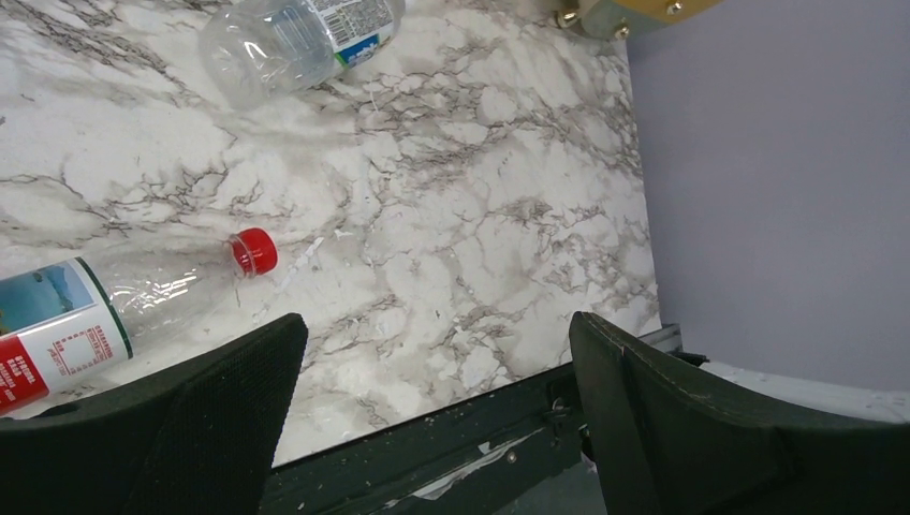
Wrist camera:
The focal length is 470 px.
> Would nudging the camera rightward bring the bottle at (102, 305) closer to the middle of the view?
no
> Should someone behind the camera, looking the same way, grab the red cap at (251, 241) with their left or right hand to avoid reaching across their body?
left
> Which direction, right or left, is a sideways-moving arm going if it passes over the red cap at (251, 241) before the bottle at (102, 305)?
left
